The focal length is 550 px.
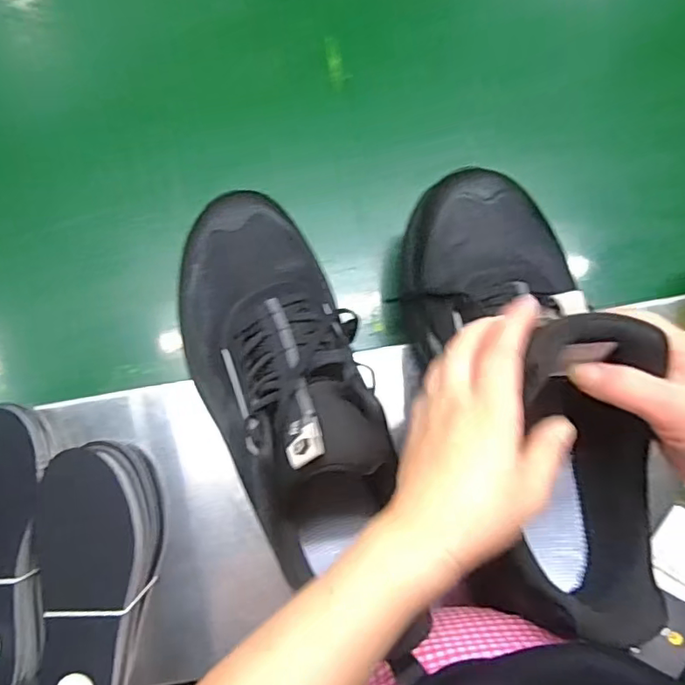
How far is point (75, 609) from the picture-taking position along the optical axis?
358 millimetres

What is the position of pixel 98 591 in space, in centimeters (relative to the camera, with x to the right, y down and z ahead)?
(-17.4, 17.6, 35.9)

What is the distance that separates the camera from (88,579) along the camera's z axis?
361 millimetres

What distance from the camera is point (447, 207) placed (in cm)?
41.6

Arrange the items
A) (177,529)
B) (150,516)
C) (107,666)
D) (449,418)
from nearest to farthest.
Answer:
(449,418)
(107,666)
(150,516)
(177,529)

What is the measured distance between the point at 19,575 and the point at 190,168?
371mm

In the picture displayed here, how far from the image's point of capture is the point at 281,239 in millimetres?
404

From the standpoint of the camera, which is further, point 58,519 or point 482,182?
point 482,182

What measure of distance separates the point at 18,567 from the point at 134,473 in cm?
10.6

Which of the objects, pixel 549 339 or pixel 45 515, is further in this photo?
pixel 45 515

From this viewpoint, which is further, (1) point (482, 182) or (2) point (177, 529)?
(2) point (177, 529)

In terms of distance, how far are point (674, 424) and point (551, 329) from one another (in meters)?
0.077

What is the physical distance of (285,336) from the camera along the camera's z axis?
0.349 meters

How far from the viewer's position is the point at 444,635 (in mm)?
359

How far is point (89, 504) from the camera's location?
1.213 feet

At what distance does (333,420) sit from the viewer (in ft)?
1.006

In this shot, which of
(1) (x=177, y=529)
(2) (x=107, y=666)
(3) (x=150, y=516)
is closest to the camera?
(2) (x=107, y=666)

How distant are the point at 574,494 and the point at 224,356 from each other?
0.901ft

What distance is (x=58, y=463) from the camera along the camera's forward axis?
373mm

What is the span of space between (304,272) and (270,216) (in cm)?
4.9

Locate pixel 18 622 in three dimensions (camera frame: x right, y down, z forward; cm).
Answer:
(-23.5, 20.3, 35.8)

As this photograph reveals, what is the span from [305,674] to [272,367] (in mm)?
171

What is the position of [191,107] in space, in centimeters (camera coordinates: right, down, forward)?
(-14.2, -21.5, 52.1)
